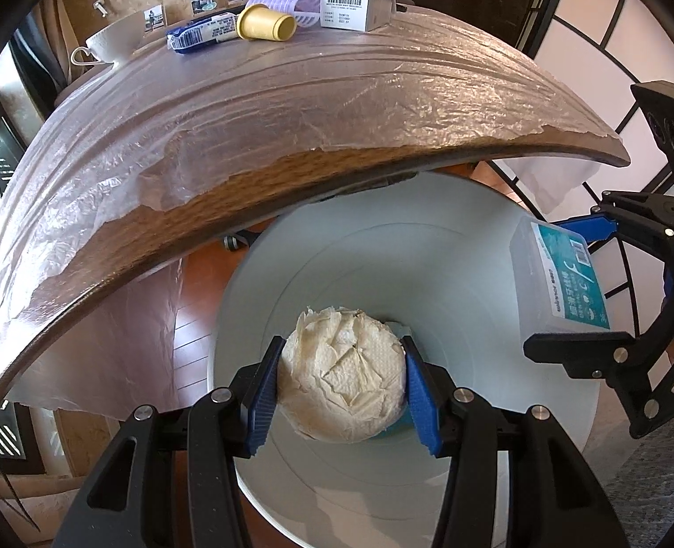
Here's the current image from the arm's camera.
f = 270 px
Input: How far off is point column 165, row 154 from whoever took this picture?
Output: 8.8cm
Input: Is point column 296, row 491 more than 4cm from where the picture was taken?
Output: yes
Input: Okay, point column 292, row 89 versus point column 470, row 463: which one's closer to the camera?
Output: point column 470, row 463
Input: i need the depth for point column 359, row 141
Output: 9.1cm
